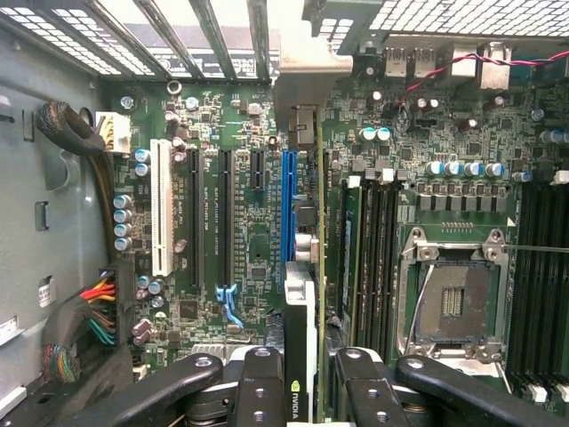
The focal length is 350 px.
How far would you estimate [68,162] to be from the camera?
18.2 centimetres

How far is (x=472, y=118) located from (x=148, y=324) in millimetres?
258

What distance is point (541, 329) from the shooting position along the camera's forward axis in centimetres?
24.5

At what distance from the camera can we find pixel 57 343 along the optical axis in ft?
0.552

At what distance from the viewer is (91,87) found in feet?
0.695

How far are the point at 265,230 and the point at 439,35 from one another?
0.505 feet

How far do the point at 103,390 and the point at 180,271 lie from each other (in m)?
0.081

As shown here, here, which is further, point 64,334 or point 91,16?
point 64,334

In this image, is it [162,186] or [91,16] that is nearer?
[91,16]

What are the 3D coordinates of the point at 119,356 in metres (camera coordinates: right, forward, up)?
(-0.096, 0.204, -0.081)

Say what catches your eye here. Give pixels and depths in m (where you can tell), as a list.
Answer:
- green motherboard (240, 268): 0.237 m
- gpu (300, 311)

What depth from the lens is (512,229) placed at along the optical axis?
0.239 meters

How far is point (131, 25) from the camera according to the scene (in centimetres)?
14.7

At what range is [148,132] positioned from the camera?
0.743 feet

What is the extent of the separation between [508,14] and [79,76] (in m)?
0.229

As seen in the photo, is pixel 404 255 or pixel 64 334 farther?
pixel 404 255

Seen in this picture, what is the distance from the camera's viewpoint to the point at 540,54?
21.3 cm

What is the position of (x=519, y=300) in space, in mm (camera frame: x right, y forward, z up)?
(165, 243, -58)
